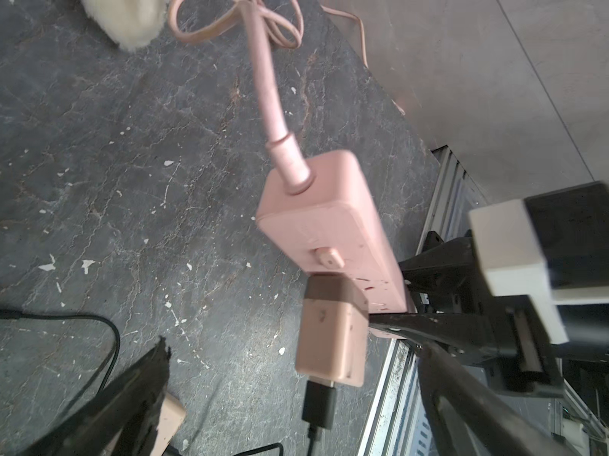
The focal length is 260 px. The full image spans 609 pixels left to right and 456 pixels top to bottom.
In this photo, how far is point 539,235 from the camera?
0.342 ft

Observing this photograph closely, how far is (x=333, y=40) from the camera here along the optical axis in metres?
0.43

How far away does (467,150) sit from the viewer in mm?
566

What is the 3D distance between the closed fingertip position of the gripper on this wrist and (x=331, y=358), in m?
0.03

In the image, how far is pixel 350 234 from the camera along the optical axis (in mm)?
103

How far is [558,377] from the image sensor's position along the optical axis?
141mm

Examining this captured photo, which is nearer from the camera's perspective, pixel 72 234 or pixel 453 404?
pixel 453 404

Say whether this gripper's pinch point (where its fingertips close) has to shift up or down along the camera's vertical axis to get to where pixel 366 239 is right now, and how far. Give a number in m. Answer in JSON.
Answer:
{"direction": "up", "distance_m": 0.043}

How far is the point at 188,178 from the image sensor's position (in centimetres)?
26.0

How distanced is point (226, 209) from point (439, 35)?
18.16 inches

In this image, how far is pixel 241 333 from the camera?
26.7 centimetres

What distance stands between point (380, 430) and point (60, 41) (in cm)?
53.4

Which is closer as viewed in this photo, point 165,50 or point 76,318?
point 76,318

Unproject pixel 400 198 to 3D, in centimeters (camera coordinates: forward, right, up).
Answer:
(45.4, 16.7, 4.9)

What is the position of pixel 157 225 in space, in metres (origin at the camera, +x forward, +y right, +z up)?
(0.238, -0.141, 0.002)

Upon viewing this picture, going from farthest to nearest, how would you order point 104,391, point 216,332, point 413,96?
point 413,96 > point 216,332 > point 104,391

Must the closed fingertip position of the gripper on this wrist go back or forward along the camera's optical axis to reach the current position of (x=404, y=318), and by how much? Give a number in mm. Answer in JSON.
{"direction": "forward", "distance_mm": 79}

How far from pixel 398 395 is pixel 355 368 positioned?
30.7 centimetres

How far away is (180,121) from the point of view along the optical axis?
26.5 centimetres

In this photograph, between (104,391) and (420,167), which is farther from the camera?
(420,167)

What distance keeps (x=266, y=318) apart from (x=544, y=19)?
548 mm

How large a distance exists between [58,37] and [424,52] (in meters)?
0.53

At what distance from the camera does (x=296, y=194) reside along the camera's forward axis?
0.10 m

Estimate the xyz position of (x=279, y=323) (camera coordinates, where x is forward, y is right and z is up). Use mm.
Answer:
(292, -28, -101)

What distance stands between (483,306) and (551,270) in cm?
7.2

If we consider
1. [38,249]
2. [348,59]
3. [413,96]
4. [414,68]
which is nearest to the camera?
[38,249]

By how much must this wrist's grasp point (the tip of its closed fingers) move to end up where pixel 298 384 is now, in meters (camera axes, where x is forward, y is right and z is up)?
(0.196, -0.004, -0.117)
